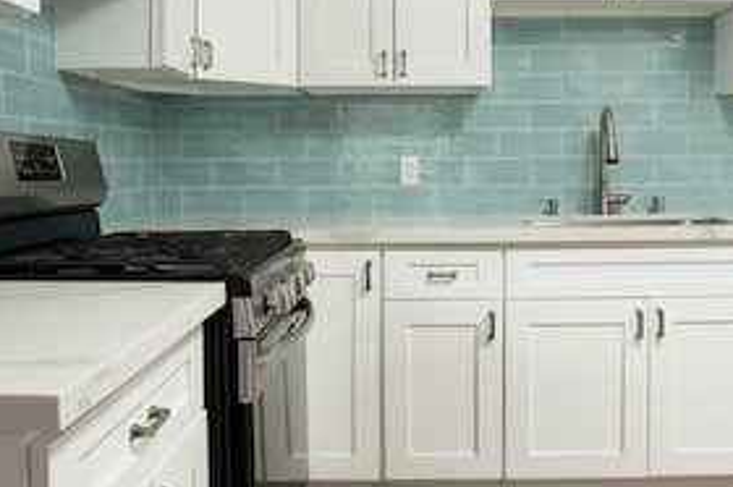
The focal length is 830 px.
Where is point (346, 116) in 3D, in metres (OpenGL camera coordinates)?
(-0.08, 0.52, -3.30)

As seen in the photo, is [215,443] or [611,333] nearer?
[215,443]

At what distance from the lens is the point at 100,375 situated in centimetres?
96

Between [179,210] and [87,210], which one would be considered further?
[179,210]

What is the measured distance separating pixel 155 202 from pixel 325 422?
45.3 inches

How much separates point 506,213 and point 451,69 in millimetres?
670

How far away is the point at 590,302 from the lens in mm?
2703

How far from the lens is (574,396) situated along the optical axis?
2.74 m

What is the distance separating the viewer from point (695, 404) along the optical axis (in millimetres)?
2736

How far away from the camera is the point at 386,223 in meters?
2.91

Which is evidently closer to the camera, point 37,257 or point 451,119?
point 37,257

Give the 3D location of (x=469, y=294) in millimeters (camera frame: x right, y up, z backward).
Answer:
(340, -160, -2713)

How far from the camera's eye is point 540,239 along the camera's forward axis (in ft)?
8.74

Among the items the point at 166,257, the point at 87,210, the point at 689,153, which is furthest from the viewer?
the point at 689,153

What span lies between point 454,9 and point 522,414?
1.44 meters

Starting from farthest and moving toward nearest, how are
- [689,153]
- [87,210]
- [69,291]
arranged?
[689,153] → [87,210] → [69,291]

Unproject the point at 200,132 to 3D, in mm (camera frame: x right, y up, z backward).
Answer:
(-667, 455, -3323)

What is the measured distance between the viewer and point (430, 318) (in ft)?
8.93

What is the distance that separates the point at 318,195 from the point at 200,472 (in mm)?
1950

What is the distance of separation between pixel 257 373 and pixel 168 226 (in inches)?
54.2

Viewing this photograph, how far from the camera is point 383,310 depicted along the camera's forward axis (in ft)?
8.94

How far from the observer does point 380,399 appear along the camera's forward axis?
2.75 m

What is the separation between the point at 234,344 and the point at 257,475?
0.93ft
